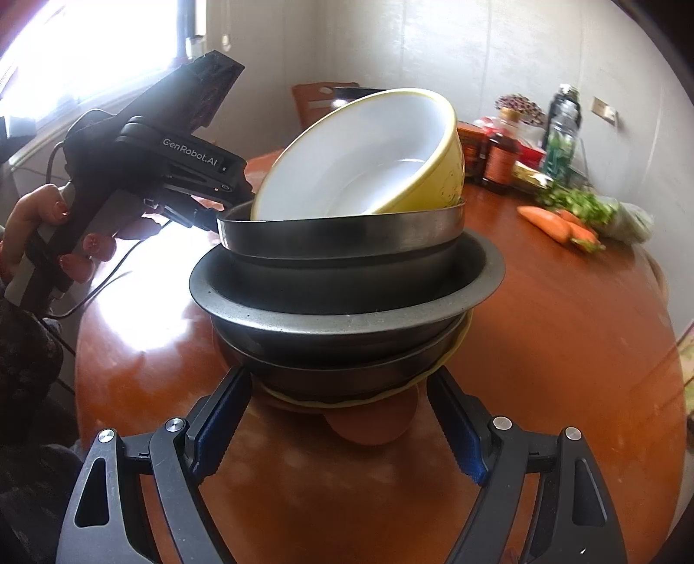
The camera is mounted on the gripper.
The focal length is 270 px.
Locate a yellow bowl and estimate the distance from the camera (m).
x=369, y=160, 0.15 m
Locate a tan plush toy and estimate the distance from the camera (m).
I'd need a view that shows the tan plush toy, and this one doesn't.
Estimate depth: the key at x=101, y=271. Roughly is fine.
I'd need a view that shows the key, and this one doesn't.
